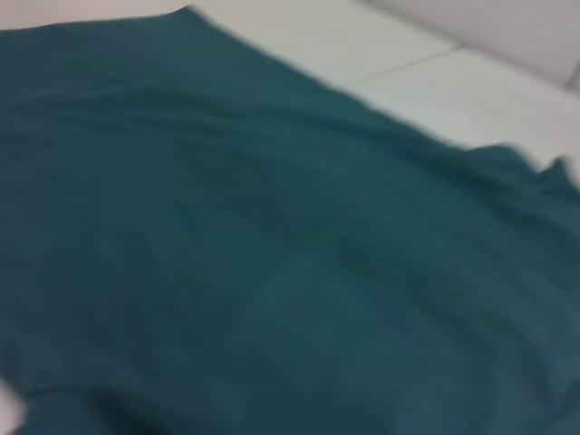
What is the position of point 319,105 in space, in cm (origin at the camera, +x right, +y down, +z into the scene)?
(4.0, -13.0, 62.4)

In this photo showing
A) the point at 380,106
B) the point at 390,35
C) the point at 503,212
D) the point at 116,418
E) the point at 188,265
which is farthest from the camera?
the point at 390,35

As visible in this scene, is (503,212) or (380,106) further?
(380,106)

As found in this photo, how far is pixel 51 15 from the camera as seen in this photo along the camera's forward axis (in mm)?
674

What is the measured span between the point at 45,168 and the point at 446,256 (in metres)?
0.32

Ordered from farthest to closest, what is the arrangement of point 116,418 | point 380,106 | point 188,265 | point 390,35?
point 390,35
point 380,106
point 188,265
point 116,418

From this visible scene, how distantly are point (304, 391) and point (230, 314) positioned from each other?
0.228 ft

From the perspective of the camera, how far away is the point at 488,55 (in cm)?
90.0

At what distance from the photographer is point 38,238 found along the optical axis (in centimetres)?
37.3

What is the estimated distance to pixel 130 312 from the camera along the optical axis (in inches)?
13.39

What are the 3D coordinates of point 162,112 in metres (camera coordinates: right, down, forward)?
(-0.118, -0.105, 0.539)

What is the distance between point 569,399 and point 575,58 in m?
0.65

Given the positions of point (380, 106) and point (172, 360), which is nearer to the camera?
point (172, 360)

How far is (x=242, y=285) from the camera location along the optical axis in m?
0.38

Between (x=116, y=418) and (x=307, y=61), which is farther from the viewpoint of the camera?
(x=307, y=61)

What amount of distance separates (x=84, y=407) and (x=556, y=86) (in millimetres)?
815

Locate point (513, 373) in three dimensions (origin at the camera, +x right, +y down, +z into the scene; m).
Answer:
(0.149, 0.100, 0.362)

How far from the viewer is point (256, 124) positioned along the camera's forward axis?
0.56 meters

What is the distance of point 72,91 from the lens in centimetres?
53.9

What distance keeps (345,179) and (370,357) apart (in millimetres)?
202

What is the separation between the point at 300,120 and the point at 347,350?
0.30 metres

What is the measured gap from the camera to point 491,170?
573mm

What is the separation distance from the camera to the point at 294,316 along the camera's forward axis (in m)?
0.36
